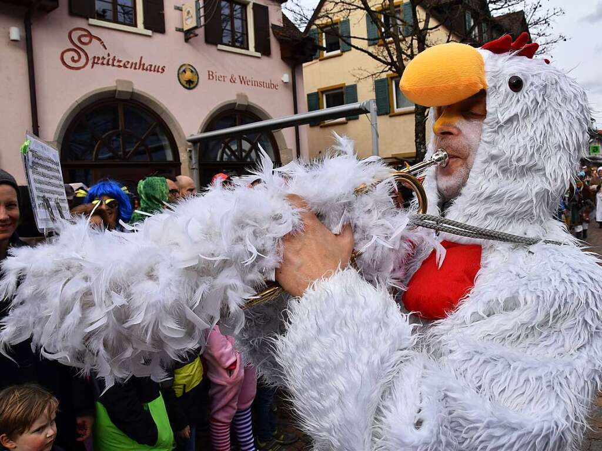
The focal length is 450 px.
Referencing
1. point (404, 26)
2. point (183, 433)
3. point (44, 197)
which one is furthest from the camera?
point (404, 26)

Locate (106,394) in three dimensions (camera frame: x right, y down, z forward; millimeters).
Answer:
(-862, 750, 2008)

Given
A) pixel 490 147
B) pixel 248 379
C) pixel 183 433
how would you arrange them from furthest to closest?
pixel 248 379
pixel 183 433
pixel 490 147

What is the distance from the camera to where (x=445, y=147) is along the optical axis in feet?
4.00

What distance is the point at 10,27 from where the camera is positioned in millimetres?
7133

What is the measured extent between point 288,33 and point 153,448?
1025 cm

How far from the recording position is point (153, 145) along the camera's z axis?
353 inches

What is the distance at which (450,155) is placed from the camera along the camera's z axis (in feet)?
4.01

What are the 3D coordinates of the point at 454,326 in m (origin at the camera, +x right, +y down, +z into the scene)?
(0.34, 0.23, 1.02)

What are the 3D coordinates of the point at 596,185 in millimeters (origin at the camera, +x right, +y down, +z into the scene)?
(10079, -1354, 15492)

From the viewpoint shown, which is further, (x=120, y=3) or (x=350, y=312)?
(x=120, y=3)

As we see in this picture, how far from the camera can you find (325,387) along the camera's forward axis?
0.91 m

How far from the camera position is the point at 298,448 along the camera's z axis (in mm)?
3307

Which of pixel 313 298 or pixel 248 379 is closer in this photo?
pixel 313 298

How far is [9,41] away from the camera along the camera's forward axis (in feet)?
23.4

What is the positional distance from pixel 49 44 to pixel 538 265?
865cm

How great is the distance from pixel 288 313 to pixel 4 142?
7646mm

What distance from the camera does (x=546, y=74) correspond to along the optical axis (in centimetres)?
114

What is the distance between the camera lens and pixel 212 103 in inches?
382

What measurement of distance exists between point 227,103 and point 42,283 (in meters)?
9.48

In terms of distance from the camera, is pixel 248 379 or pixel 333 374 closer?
pixel 333 374

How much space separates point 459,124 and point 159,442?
1931mm

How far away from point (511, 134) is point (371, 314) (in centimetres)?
57
